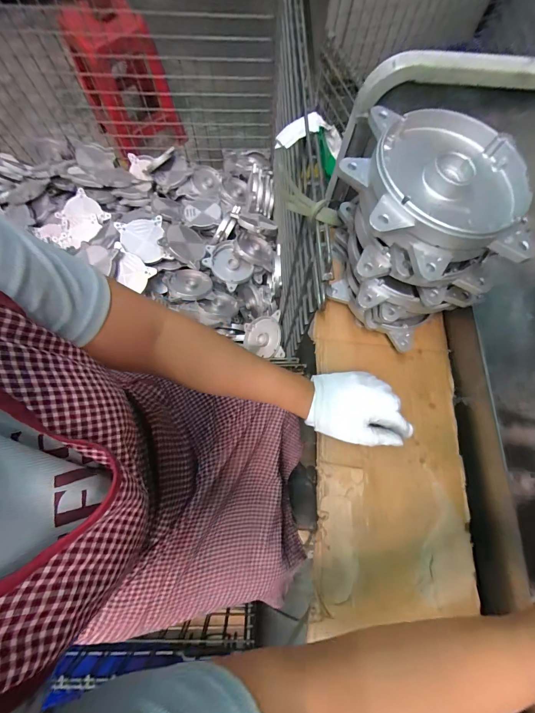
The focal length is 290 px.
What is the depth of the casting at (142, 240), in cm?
92.8
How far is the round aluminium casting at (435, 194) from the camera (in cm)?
27.2
